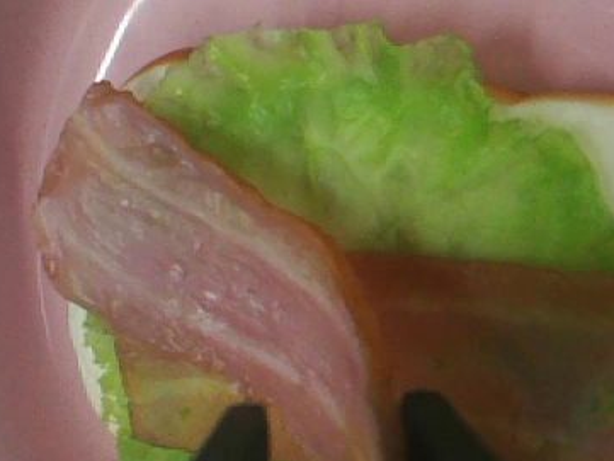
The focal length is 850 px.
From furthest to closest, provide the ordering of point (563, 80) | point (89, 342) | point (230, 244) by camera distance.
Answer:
point (89, 342), point (563, 80), point (230, 244)

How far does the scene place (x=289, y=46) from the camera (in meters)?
0.160

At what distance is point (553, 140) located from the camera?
0.143 metres

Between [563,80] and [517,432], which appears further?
[563,80]

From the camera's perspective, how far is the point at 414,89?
0.495 feet

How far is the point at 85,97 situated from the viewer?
0.574ft

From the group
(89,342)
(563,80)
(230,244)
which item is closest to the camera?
(230,244)

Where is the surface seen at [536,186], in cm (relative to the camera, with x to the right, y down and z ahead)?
(3.9, -0.7, 14.3)

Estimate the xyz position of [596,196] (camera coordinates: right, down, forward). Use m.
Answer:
(0.048, -0.006, 0.140)

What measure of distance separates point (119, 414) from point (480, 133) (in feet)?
0.327

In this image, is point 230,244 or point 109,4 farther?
point 109,4

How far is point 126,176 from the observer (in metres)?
0.162

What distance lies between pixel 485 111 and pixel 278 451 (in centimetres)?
7.7

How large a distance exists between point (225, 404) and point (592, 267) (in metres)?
0.077

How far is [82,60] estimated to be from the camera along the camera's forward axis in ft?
0.650

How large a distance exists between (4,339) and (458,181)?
120mm

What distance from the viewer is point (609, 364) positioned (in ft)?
0.443

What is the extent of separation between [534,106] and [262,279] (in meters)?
0.055

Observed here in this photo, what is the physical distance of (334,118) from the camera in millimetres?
158

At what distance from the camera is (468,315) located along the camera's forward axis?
145 millimetres

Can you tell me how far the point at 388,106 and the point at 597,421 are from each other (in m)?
0.064

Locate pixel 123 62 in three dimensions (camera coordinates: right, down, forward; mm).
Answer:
(-42, -39, 197)

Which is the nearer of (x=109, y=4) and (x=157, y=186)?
(x=157, y=186)
